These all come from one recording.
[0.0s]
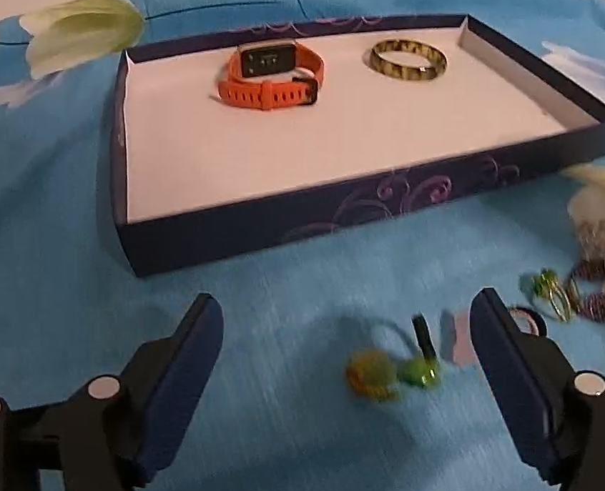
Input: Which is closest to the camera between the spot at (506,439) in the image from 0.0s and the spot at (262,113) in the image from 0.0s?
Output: The spot at (506,439) in the image from 0.0s
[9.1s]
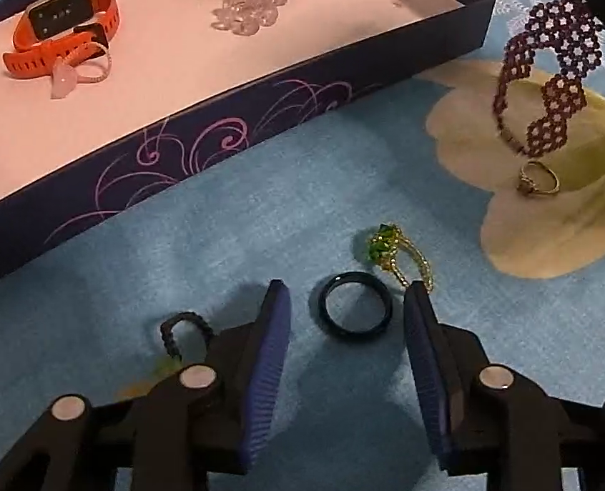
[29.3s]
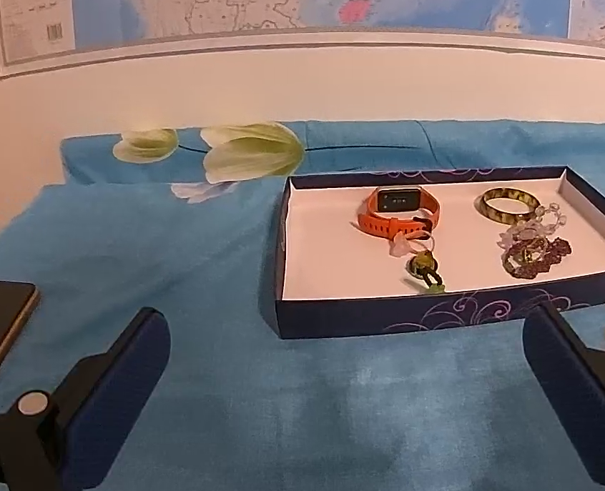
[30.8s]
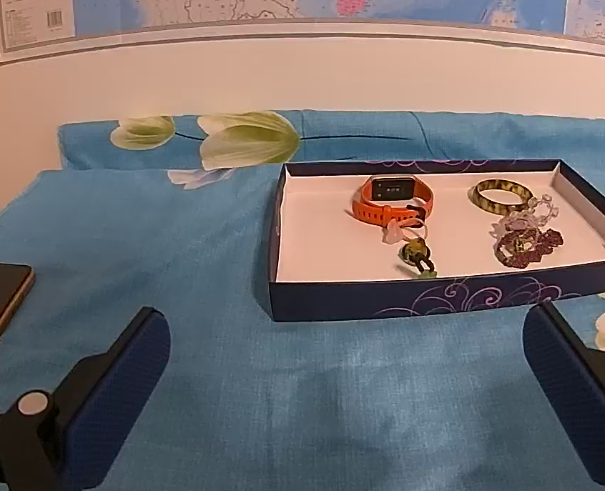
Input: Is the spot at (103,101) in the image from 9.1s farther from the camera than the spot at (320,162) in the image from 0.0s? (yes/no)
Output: No
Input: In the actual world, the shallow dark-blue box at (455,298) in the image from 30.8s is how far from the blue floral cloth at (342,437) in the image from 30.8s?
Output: ~11.8 cm
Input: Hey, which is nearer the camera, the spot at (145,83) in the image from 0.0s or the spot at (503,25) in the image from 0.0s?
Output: The spot at (145,83) in the image from 0.0s
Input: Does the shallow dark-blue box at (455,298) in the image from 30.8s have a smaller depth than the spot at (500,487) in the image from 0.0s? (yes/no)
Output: No
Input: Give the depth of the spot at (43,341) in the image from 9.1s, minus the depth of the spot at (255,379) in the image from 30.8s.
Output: -11.9 cm
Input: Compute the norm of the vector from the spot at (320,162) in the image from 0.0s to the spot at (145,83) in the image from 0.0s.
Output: ~15.0 cm
